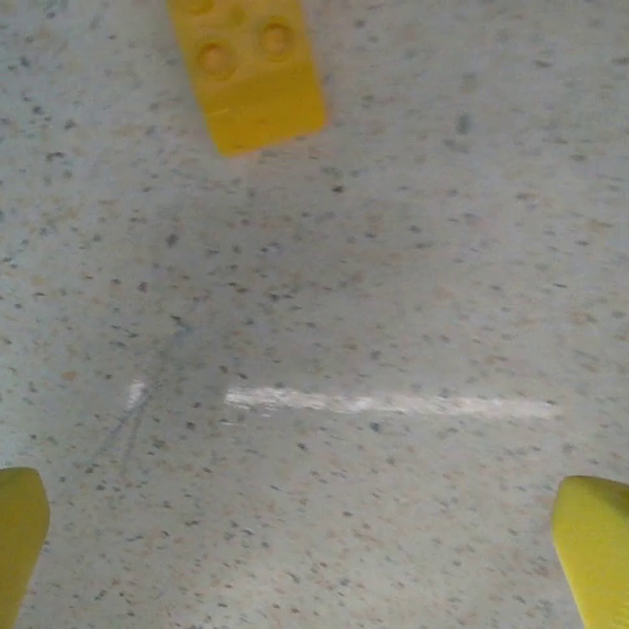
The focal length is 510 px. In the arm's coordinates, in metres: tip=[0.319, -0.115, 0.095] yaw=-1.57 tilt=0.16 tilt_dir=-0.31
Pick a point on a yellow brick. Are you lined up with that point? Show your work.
Yellow brick: pixel (252, 72)
Going straight down, the gripper lands at: (286, 337)
Error right in the picture ≈ -0.009 m
Error up in the picture ≈ 0.079 m
Picture right, in the arm's axes = (cos(yaw), sin(yaw)) = (cos(-1.57), sin(-1.57)) = (0.001, -1.000)
Picture up, in the arm's axes = (-sin(yaw), cos(yaw)) = (1.000, 0.001)
Move = error right × picture right + error up × picture up = -0.009 × (0.001, -1.000) + 0.079 × (1.000, 0.001) = (0.079, 0.009) m
New position = tip + move = (0.319, -0.115) + (0.079, 0.009) = (0.398, -0.106) m
Length of the move = √(0.079² + 0.009²) = 0.080 m
Lined up (within 0.02 m)? 0.080 ≥ 0.02, so no
